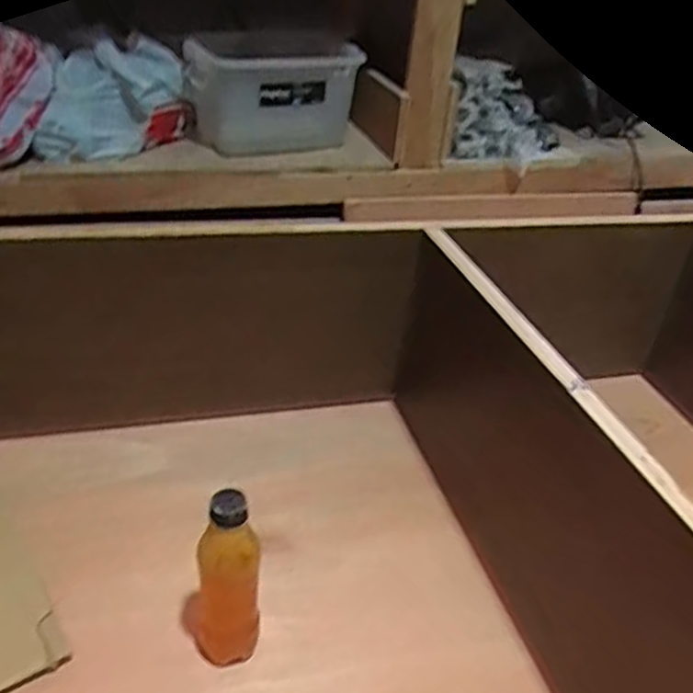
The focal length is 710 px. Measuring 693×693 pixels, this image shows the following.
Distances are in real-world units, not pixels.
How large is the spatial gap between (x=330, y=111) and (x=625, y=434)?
3.194 feet

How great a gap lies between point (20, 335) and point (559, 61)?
130.6cm

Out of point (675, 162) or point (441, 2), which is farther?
point (675, 162)

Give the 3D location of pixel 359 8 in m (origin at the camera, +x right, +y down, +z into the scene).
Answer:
(0.032, -0.806, 1.687)

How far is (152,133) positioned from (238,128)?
0.567 ft

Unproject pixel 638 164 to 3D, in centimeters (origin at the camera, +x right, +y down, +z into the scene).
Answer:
(62.5, -39.1, 151.4)

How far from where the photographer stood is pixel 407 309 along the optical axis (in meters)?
0.89

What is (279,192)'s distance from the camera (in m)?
1.31

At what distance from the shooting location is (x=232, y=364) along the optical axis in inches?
35.46

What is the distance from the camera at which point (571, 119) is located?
1648mm

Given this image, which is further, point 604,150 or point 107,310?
point 604,150

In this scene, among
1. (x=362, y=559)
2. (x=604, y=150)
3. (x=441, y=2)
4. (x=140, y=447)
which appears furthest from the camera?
(x=604, y=150)

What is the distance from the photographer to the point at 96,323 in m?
0.82

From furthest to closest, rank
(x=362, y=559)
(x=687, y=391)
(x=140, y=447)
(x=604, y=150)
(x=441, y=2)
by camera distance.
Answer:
1. (x=604, y=150)
2. (x=441, y=2)
3. (x=687, y=391)
4. (x=140, y=447)
5. (x=362, y=559)

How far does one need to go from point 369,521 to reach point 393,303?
27.5 centimetres

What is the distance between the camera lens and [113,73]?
121.7 centimetres

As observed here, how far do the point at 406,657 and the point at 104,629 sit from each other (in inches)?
11.08

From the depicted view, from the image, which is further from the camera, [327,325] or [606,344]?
[606,344]

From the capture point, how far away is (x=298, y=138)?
4.358 feet

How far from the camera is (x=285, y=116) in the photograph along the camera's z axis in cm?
130.7

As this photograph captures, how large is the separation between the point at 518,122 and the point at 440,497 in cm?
92.8

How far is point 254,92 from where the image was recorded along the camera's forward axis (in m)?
1.24

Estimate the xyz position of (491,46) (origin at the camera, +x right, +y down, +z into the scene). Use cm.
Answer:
(31.1, -64.4, 151.8)
